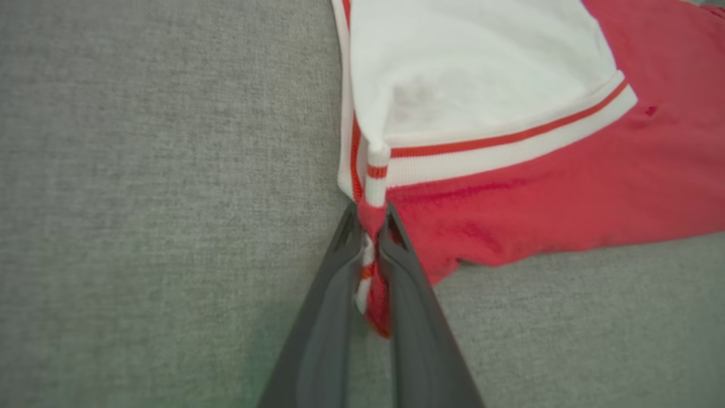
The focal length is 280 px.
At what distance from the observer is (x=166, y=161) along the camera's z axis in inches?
3.32

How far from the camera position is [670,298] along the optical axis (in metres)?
0.12

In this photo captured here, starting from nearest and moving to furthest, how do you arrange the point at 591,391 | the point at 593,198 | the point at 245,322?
the point at 245,322
the point at 591,391
the point at 593,198

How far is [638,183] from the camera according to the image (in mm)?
129

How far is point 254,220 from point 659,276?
0.564 ft

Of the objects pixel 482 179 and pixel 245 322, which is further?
pixel 482 179

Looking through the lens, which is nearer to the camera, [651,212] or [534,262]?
[534,262]

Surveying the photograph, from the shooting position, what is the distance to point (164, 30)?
0.10 metres

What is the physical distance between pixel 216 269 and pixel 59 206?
49mm

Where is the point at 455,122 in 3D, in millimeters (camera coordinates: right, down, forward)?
(38, -29, 114)

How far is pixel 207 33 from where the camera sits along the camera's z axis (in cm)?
10.0

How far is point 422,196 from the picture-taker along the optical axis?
0.10 m

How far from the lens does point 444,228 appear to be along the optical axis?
0.10 m

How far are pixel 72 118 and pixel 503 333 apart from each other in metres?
0.16

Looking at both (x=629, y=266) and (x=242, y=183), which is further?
(x=629, y=266)

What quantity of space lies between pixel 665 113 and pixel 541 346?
152 mm

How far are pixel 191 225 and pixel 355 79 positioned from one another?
7.5 centimetres

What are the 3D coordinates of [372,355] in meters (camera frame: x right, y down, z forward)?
(0.003, 0.050, 0.084)

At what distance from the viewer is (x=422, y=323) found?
2.40 inches

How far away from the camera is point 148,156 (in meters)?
0.08

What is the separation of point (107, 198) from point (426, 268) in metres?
0.10

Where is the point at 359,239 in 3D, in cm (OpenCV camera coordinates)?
(-0.1, 1.4, 8.3)

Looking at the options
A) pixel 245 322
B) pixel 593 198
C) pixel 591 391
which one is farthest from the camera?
pixel 593 198
